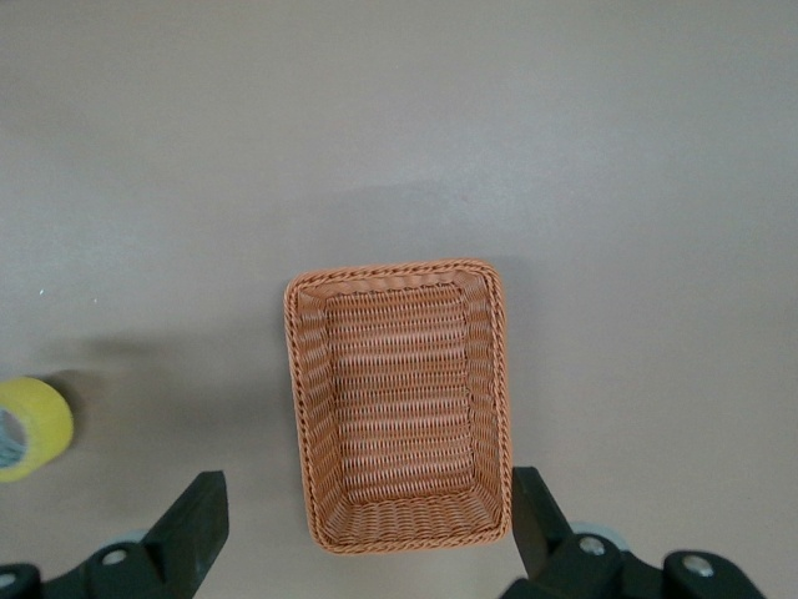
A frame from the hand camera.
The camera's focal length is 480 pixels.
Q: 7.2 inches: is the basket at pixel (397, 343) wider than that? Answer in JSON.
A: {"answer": true}
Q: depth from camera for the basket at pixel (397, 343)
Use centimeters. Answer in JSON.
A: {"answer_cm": 59.9}
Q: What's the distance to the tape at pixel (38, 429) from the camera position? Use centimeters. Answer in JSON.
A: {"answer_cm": 54.0}
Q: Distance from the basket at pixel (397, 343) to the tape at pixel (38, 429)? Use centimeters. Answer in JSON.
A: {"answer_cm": 42.0}
